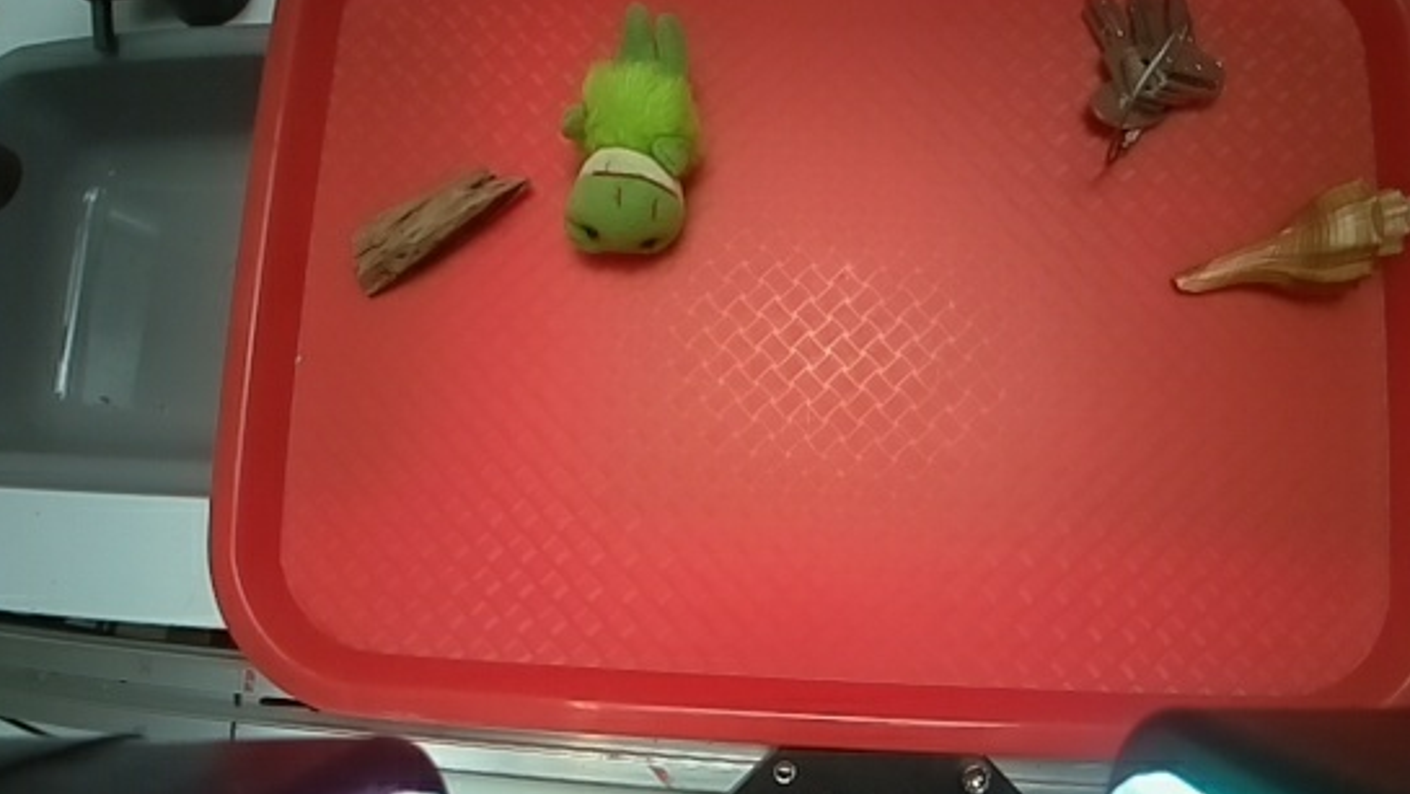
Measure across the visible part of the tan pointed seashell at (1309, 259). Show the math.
Physical span ≈ 2.4 cm
Opposite edges: (1289, 222), (1324, 285)
Span in the image = sqrt((1324 - 1289)^2 + (285 - 222)^2) = 72 px
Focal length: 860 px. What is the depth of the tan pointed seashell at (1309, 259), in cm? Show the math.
Depth = focal length * physical span / span in the image = 860 * 2.4 / 72 = 28.7 cm
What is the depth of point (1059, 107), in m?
0.299
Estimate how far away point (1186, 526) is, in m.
0.283
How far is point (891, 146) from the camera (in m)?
0.301
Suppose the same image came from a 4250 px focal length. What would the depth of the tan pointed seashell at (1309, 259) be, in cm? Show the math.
Depth = focal length * physical span / span in the image = 4250 * 2.4 / 72 = 141.7 cm
